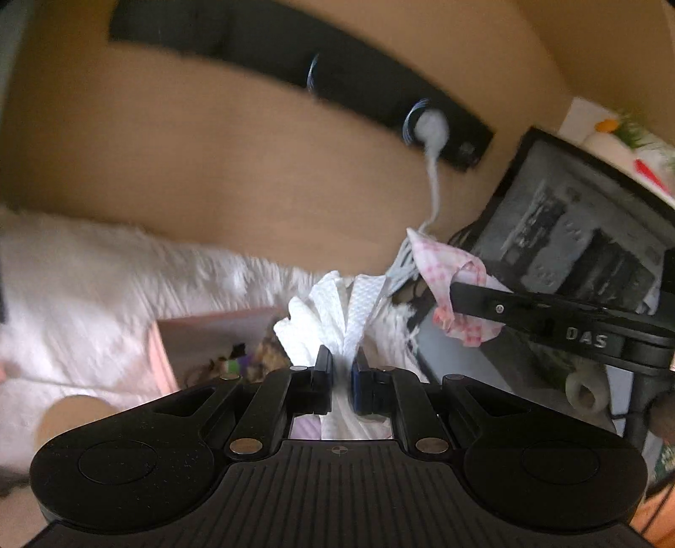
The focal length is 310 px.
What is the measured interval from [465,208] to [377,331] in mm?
245

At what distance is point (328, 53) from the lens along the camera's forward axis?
0.25 m

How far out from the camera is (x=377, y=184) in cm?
39.4

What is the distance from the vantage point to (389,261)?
1.601ft

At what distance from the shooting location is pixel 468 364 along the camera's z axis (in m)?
0.41

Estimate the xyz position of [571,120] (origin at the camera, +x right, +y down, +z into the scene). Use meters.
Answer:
(0.430, -0.296, 0.419)

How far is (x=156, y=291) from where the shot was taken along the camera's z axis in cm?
28.0

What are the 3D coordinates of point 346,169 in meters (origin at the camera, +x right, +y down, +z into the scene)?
(0.007, -0.131, 0.364)

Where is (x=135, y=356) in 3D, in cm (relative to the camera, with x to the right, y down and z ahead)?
(-20.8, 7.8, 26.5)

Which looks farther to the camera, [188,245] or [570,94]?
[570,94]

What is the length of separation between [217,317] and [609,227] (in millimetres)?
440

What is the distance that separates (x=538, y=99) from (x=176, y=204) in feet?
1.79

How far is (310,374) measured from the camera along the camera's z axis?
0.342 ft

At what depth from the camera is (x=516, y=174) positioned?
0.37m

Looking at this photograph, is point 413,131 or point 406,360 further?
point 406,360

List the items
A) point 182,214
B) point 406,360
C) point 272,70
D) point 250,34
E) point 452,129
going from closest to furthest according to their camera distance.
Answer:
point 250,34 → point 272,70 → point 182,214 → point 452,129 → point 406,360

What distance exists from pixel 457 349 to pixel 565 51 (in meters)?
0.50

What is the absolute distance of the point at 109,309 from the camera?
0.25m

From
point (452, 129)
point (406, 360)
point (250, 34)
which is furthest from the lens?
point (406, 360)

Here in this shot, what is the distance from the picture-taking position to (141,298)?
0.885 ft

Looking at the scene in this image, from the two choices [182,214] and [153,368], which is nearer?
[153,368]

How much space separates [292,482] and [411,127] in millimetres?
369

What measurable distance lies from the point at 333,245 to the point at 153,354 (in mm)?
266
